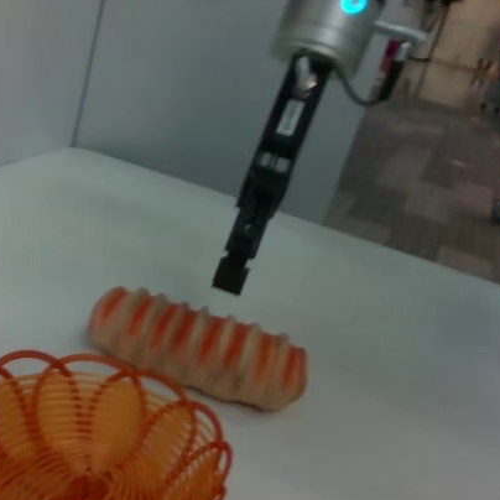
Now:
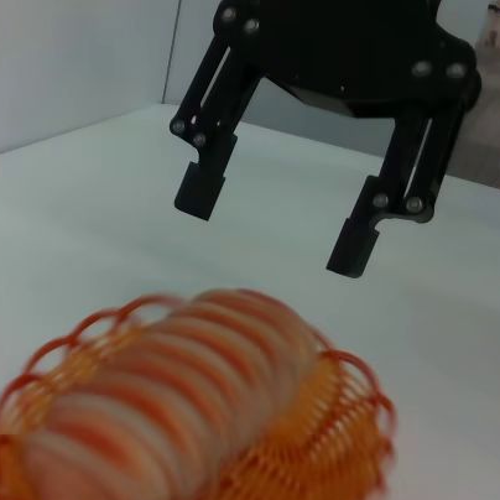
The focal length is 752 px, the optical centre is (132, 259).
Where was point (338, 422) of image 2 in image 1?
[189, 467]
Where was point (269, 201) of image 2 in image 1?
[161, 248]
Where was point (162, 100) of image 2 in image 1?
[73, 143]
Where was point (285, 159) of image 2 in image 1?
[182, 206]
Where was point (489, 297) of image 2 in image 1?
[351, 345]
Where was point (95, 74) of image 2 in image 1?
[3, 119]
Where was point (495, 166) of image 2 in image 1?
[400, 209]
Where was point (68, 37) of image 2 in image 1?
out of view
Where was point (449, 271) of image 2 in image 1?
[319, 320]
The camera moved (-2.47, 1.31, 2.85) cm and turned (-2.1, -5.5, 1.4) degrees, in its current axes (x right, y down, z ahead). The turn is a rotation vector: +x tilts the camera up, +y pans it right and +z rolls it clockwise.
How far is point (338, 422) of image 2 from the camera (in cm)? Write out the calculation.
Match in image 1: (189, 467)
Lens distortion: small
Corrected for the turn = (189, 467) rotated by (2.1, 5.5, -1.4) degrees = (266, 438)
Shift in x = 266 - 338 = -72 px
Pixels from centre = 266 - 132 = 134 px
Depth = (focal length · move right - pixels from centre · move ahead) / shift = (752 · (-2.47) - 134 · 2.85) / (-72) = (-1857.44 - 381.9) / (-72) = -2239.34 / (-72) = 31.1 cm
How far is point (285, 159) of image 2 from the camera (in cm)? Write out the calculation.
Match in image 1: (182, 206)
Lens distortion: small
Corrected for the turn = (182, 206) rotated by (2.1, 5.5, -1.4) degrees = (254, 175)
Shift in x = 254 - 285 = -31 px
Pixels from centre = 254 - 132 = 122 px
Depth = (focal length · move right - pixels from centre · move ahead) / shift = (752 · (-2.47) - 122 · 2.85) / (-31) = (-1857.44 - 347.7) / (-31) = -2205.14 / (-31) = 71.1 cm
